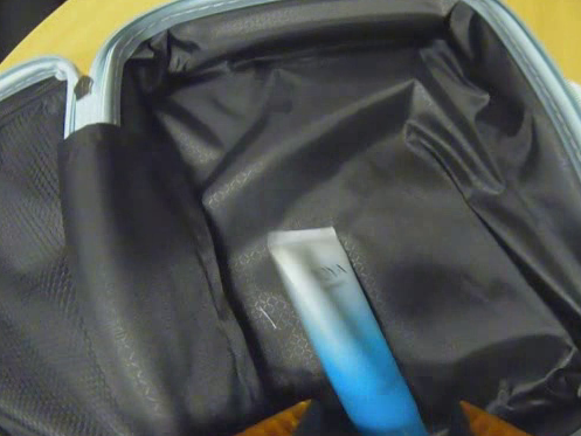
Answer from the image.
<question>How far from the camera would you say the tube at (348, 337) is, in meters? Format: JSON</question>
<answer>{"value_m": 0.156}</answer>
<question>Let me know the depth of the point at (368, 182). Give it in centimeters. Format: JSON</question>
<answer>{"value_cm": 19.9}</answer>
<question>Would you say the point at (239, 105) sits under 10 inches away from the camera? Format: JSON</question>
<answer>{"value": true}</answer>
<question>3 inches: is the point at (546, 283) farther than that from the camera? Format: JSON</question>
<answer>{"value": true}</answer>
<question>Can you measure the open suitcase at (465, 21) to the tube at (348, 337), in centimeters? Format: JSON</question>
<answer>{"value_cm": 22.4}</answer>
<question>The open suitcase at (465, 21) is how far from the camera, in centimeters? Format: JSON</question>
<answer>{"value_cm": 19.1}</answer>
